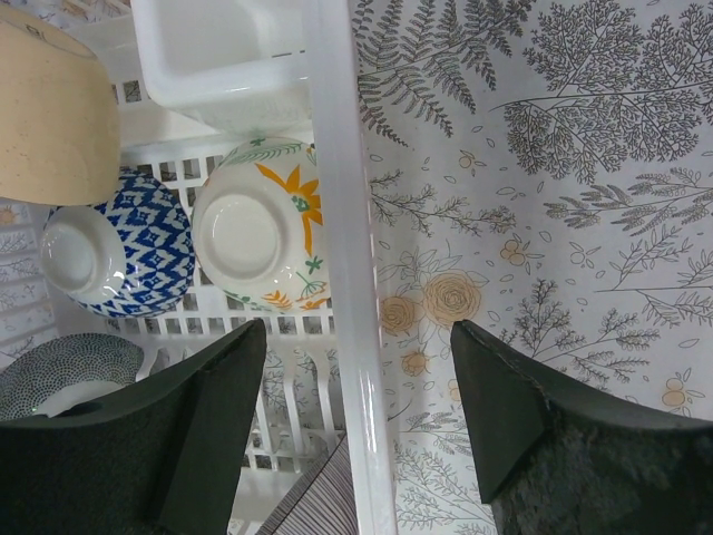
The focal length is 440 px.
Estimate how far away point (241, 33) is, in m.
0.274
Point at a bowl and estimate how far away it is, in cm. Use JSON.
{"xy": [259, 233], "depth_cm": 25.9}
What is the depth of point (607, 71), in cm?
25.6
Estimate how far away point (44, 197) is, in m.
0.212
